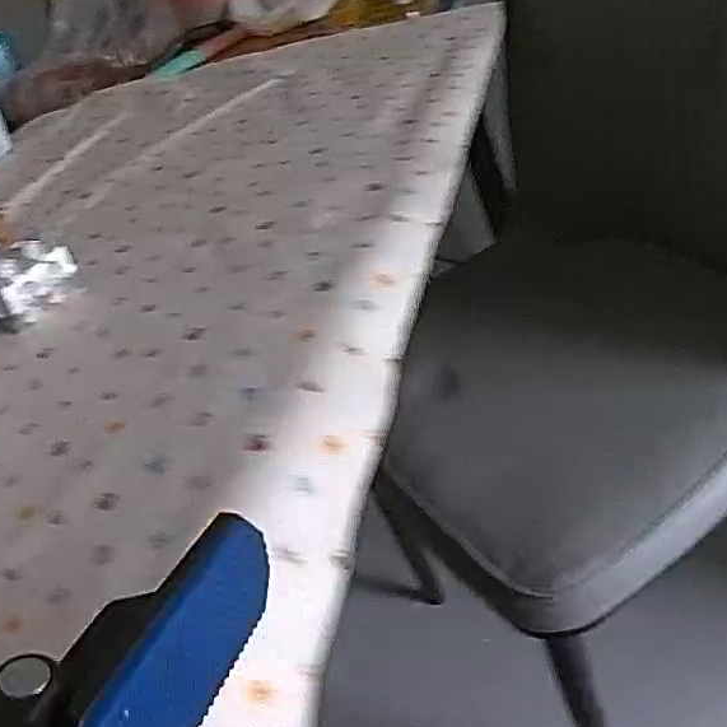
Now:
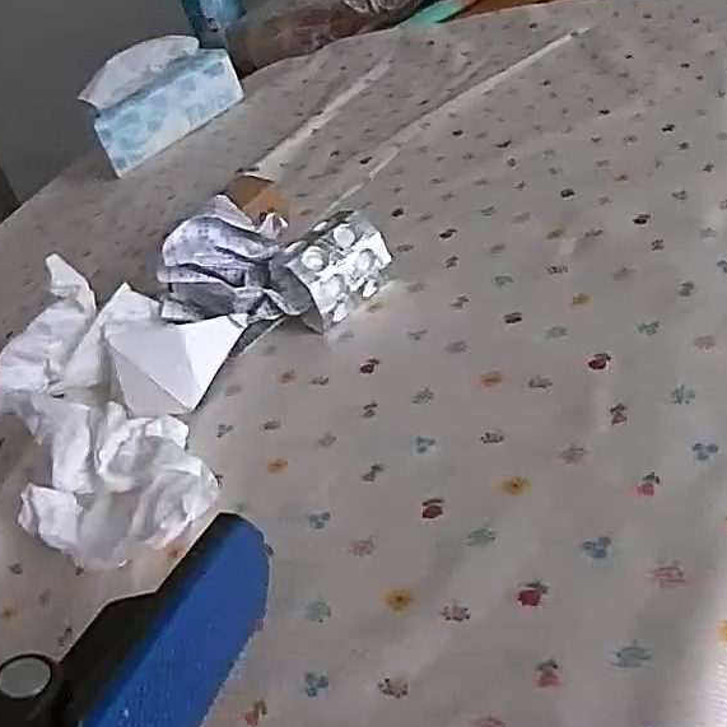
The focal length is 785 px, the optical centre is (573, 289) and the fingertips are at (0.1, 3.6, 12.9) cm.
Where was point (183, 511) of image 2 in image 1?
out of view
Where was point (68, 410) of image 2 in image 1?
out of view
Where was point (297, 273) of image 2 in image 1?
out of view
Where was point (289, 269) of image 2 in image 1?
out of view
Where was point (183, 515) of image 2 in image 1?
out of view
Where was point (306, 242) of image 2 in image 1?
[6, 256]
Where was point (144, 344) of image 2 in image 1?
out of view
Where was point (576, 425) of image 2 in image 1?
[168, 382]
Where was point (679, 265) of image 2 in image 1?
[279, 258]
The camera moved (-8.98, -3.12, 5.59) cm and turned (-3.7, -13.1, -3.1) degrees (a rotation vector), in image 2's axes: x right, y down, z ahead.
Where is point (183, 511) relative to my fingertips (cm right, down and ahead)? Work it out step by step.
Same point in image 1: out of view, so can't triangulate
Estimated depth ~ 22.7 cm
Right of the camera ~ -12.8 cm
Down from the camera ~ 7.3 cm
From the fingertips = (right, down, depth) - fingertips = (-12.8, 7.3, 22.7) - (0.1, 3.6, 12.9) = (-12.9, 3.7, 9.8) cm
Between the fingers? no
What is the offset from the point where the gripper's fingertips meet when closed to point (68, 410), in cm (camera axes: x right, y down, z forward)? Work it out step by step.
Same point in image 1: out of view, so can't triangulate
Estimated depth ~ 24.4 cm
Right of the camera ~ -18.7 cm
Down from the camera ~ 4.5 cm
From the fingertips = (right, down, depth) - fingertips = (-18.7, 4.5, 24.4) - (0.1, 3.6, 12.9) = (-18.8, 0.9, 11.5) cm
Between the fingers? no
